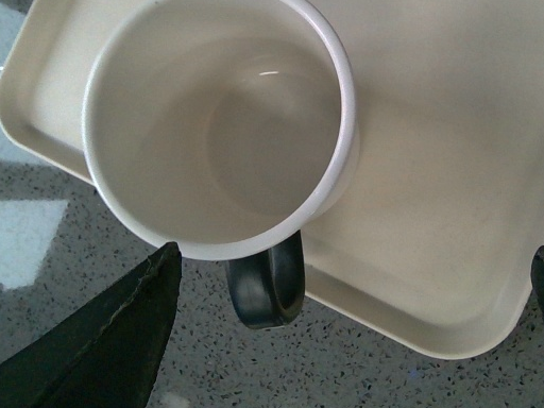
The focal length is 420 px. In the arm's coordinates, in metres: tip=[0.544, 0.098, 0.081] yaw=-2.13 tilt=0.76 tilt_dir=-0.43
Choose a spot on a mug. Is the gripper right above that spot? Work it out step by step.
Mug: at (219, 128)
Spot straight below the gripper: (363, 258)
Error right in the image ~ -0.076 m
Error up in the image ~ 0.066 m
Image right, in the arm's axes = (cos(yaw), sin(yaw)) = (cos(-2.13), sin(-2.13)) = (-0.531, -0.848)
Image up, in the arm's axes = (-sin(yaw), cos(yaw)) = (0.848, -0.531)
Move = error right * image right + error up * image up = -0.076 * (-0.531, -0.848) + 0.066 * (0.848, -0.531) = (0.096, 0.029) m
New position = tip + move = (0.544, 0.098) + (0.096, 0.029) = (0.640, 0.127) m
Distance to move = sqrt(0.096**2 + 0.029**2) = 0.100 m
Lined up (within 0.02 m)? 0.100 >= 0.02, so no
